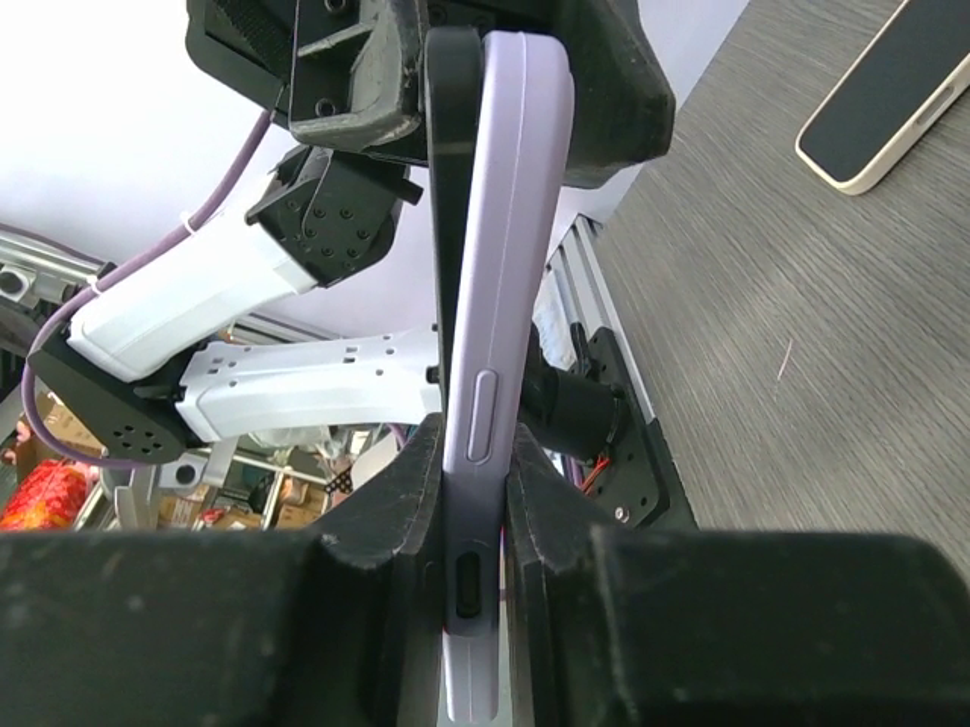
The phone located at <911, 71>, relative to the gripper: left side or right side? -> right
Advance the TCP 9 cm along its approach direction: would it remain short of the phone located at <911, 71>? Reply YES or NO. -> YES.
